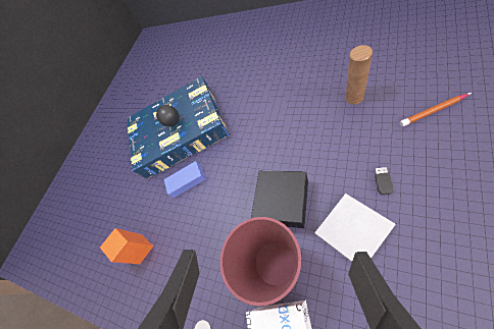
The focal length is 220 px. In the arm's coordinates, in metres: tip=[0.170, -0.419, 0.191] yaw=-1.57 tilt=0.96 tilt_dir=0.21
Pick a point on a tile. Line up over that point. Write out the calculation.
Tile: at (354, 228)
Where the gripper would land if lowered straight down: (296, 268)
Gap right in the picture ~ 0.072 m
Gap up in the picture ~ 0.053 m
Picture right, in the arm's axes = (cos(yaw), sin(yaw)) = (cos(-1.57), sin(-1.57)) = (0.001, -1.000)
Picture up, in the arm's axes = (-sin(yaw), cos(yaw)) = (1.000, 0.001)
Move = gap right * picture right + gap up * picture up = 0.072 * (0.001, -1.000) + 0.053 * (1.000, 0.001) = (0.053, -0.072) m
Target = tip + move = (0.170, -0.419) + (0.053, -0.072) = (0.223, -0.491) m
Length of the move = sqrt(0.053**2 + (-0.072)**2) = 0.089 m
Lined up already (within 0.02 m)? 0.089 >= 0.02, so no
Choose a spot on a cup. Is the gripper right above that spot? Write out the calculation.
Cup: at (260, 261)
Where the gripper would land if lowered straight down: (296, 268)
Gap right in the picture ~ -0.059 m
Gap up in the picture ~ 0.013 m
Picture right, in the arm's axes = (cos(yaw), sin(yaw)) = (cos(-1.57), sin(-1.57)) = (0.001, -1.000)
Picture up, in the arm's axes = (-sin(yaw), cos(yaw)) = (1.000, 0.001)
Move = gap right * picture right + gap up * picture up = -0.059 * (0.001, -1.000) + 0.013 * (1.000, 0.001) = (0.013, 0.059) m
Target = tip + move = (0.170, -0.419) + (0.013, 0.059) = (0.183, -0.360) m
Length of the move = sqrt(0.013**2 + 0.059**2) = 0.060 m
Lined up (within 0.02 m)? 0.060 >= 0.02, so no
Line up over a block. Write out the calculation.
Block: at (184, 179)
Where the gripper would land if lowered straight down: (296, 268)
Gap right in the picture ~ -0.200 m
Gap up in the picture ~ 0.153 m
Picture right, in the arm's axes = (cos(yaw), sin(yaw)) = (cos(-1.57), sin(-1.57)) = (0.001, -1.000)
Picture up, in the arm's axes = (-sin(yaw), cos(yaw)) = (1.000, 0.001)
Move = gap right * picture right + gap up * picture up = -0.200 * (0.001, -1.000) + 0.153 * (1.000, 0.001) = (0.153, 0.200) m
Target = tip + move = (0.170, -0.419) + (0.153, 0.200) = (0.323, -0.219) m
Length of the move = sqrt(0.153**2 + 0.200**2) = 0.252 m
Lined up already (within 0.02 m)? 0.252 >= 0.02, so no
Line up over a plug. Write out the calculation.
Plug: at (383, 181)
Where the gripper would land if lowered straight down: (296, 268)
Gap right in the picture ~ 0.119 m
Gap up in the picture ~ 0.116 m
Picture right, in the arm's axes = (cos(yaw), sin(yaw)) = (cos(-1.57), sin(-1.57)) = (0.001, -1.000)
Picture up, in the arm's axes = (-sin(yaw), cos(yaw)) = (1.000, 0.001)
Move = gap right * picture right + gap up * picture up = 0.119 * (0.001, -1.000) + 0.116 * (1.000, 0.001) = (0.116, -0.119) m
Target = tip + move = (0.170, -0.419) + (0.116, -0.119) = (0.286, -0.538) m
Length of the move = sqrt(0.116**2 + (-0.119)**2) = 0.166 m
Lined up already (within 0.02 m)? 0.166 >= 0.02, so no
